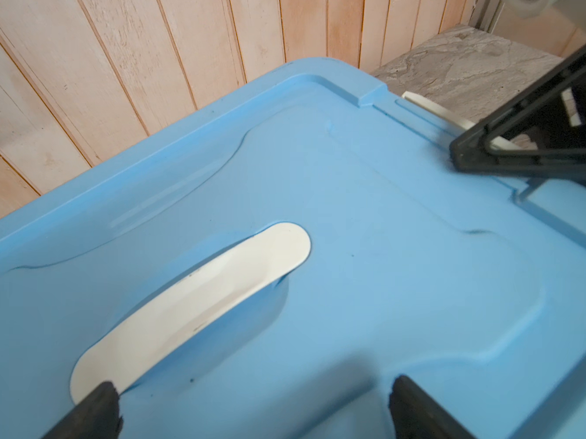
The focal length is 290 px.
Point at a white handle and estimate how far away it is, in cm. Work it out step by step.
Position in the image: (263, 257)
Opposite edges: (169, 287), (200, 330)
Size in pixels = √((200 − 169)² + (330 − 287)²) = 53 px
Real size ≈ 2.3 cm
Distance = focal length × real size ÷ size in pixels = 290 × 2.3 ÷ 53 = 12.6 cm
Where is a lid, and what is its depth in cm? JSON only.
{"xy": [502, 288], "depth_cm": 11.2}
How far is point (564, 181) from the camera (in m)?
0.129
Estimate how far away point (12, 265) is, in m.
0.160
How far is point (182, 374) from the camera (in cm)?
11.3
